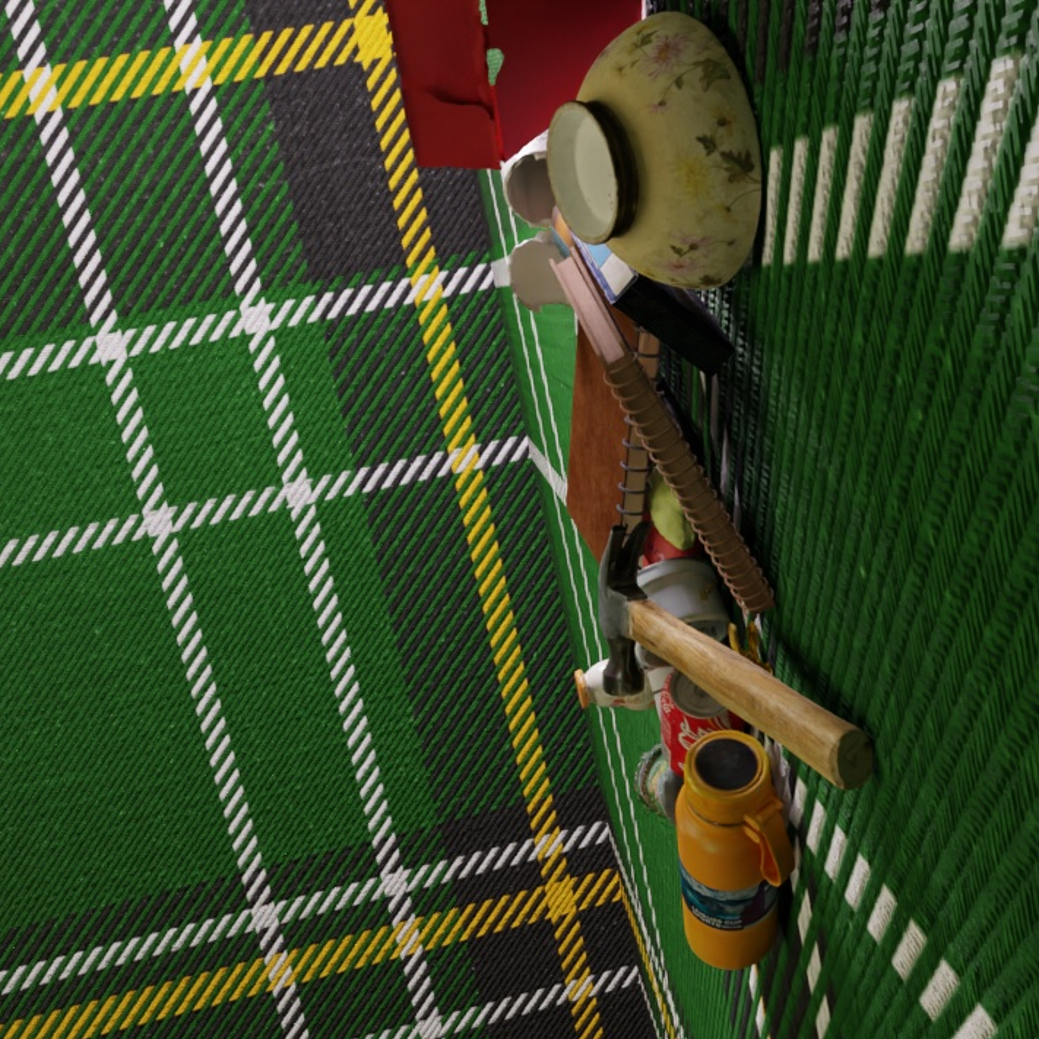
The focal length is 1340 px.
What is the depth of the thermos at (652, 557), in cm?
115.6
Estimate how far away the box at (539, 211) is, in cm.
110.6
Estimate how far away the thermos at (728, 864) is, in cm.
99.5
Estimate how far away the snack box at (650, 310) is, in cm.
82.4
